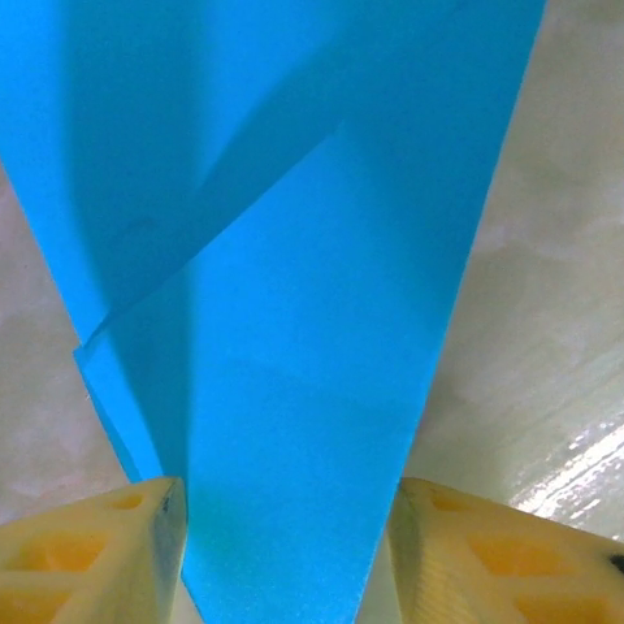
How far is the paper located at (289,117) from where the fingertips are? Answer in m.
It's 0.069 m.
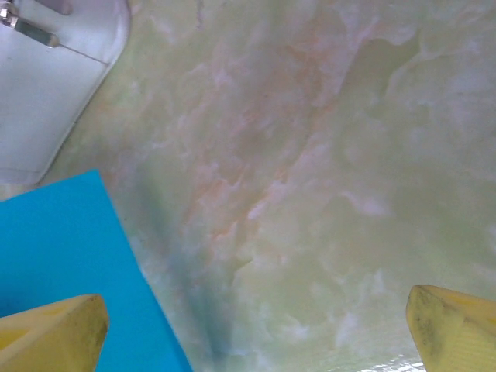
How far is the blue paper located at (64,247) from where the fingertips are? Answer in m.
It's 0.156 m.
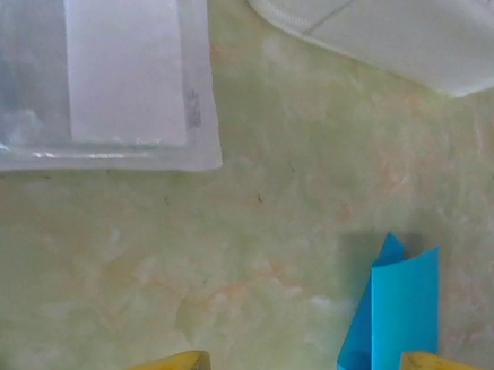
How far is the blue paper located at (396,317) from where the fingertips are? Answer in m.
It's 0.193 m.
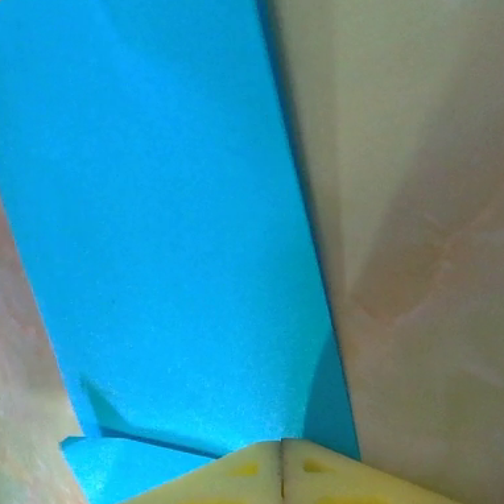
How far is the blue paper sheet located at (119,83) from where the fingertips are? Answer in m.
It's 0.078 m.
